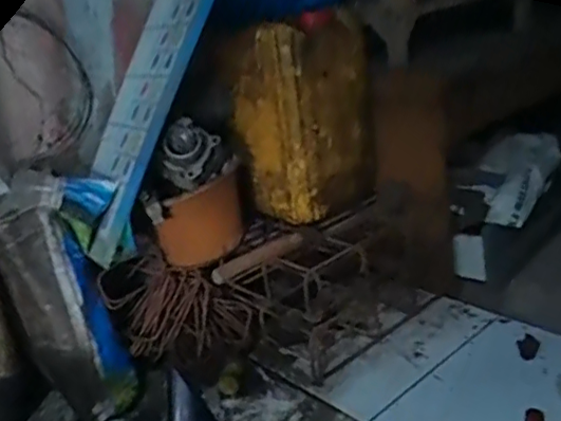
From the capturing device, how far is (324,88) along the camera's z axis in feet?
3.610

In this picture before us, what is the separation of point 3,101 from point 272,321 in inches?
23.10

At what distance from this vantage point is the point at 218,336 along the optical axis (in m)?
1.164

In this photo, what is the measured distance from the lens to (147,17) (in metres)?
1.153

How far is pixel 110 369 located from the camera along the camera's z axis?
1.042m

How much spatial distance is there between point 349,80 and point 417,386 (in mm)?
547

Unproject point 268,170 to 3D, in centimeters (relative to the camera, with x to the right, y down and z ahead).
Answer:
(-2.2, -7.4, 118.4)

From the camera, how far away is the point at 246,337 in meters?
1.165

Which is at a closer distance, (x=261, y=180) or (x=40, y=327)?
(x=40, y=327)

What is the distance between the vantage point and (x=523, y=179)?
1.297 metres

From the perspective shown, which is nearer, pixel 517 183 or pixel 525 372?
pixel 525 372

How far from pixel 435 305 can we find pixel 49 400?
2.480 ft

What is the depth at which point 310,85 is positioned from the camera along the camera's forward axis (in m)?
1.095

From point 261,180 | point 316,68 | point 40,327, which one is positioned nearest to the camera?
point 40,327

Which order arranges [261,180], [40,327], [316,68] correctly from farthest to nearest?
[261,180]
[316,68]
[40,327]

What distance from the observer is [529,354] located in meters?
1.129

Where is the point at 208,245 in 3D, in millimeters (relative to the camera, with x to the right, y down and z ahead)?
(-128, 63, 1123)

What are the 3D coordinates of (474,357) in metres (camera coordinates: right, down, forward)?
(0.343, 0.258, 1.107)

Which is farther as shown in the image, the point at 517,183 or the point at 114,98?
the point at 517,183

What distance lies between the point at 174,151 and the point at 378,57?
0.463 meters

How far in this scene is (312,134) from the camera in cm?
111.8

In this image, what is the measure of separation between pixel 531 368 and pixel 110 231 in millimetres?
738

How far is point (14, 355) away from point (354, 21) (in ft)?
2.739
